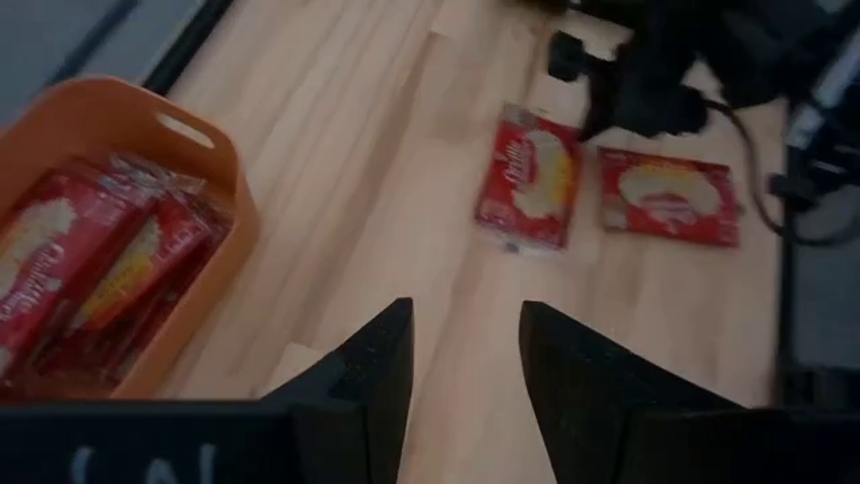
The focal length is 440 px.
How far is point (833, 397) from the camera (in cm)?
40.4
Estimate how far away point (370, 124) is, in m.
0.529
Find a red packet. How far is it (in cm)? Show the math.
Pixel: (669, 199)
Opposite edges: (602, 187), (736, 207)
Size in pixels = √((736 - 602)² + (207 - 187)²) = 135 px
Physical size ≈ 15.7 cm
Depth = focal length × physical size / size in pixels = 440 × 15.7 / 135 = 51.2 cm
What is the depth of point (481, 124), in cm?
54.7
